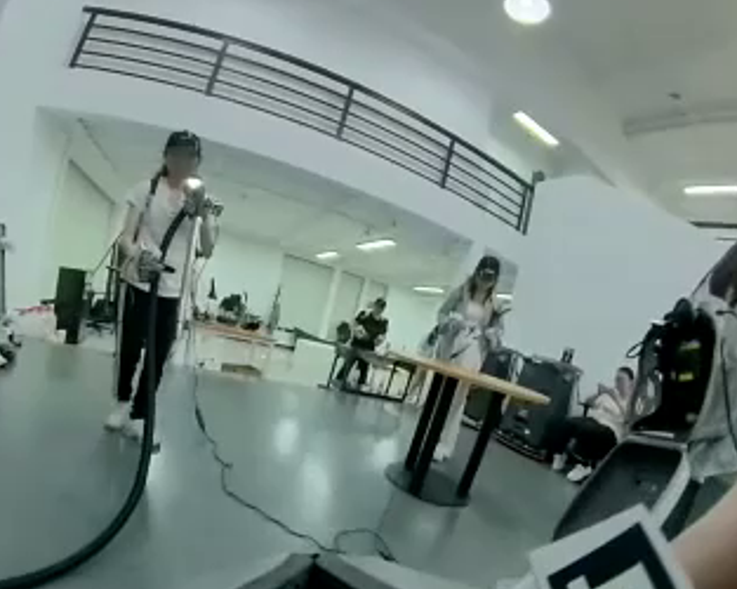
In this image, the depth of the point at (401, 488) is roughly 1.83 metres.
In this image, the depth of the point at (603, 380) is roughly 3.56 metres.
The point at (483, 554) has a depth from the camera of 1.34 metres.
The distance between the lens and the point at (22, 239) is 2.70 metres.
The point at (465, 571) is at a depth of 1.17 metres.
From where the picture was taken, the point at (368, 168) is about 4.09 metres away.
